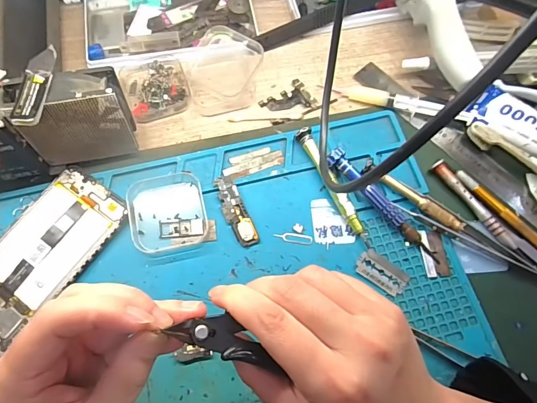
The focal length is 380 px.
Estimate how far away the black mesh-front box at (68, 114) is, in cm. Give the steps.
Endpoints: (4, 118), (133, 118)
Physical size: about 10.6 cm
Size in the image = 133 - 4 = 129 px
Depth = focal length * physical size / size in the image = 380 * 10.6 / 129 = 31.2 cm
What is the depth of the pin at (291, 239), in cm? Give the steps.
Endpoints: (273, 234), (313, 240)
Physical size: about 3.4 cm
Size in the image = sqrt((313 - 273)^2 + (240 - 234)^2) = 40 px
Depth = focal length * physical size / size in the image = 380 * 3.4 / 40 = 32.3 cm
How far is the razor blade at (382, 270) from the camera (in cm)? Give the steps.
Endpoints: (359, 257), (405, 288)
Physical size: about 4.6 cm
Size in the image = sqrt((405 - 359)^2 + (288 - 257)^2) = 55 px
Depth = focal length * physical size / size in the image = 380 * 4.6 / 55 = 31.8 cm
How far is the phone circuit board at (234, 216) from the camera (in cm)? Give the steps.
Endpoints: (219, 178), (251, 246)
Physical size: about 6.5 cm
Size in the image = sqrt((251 - 219)^2 + (246 - 178)^2) = 75 px
Depth = focal length * physical size / size in the image = 380 * 6.5 / 75 = 32.9 cm
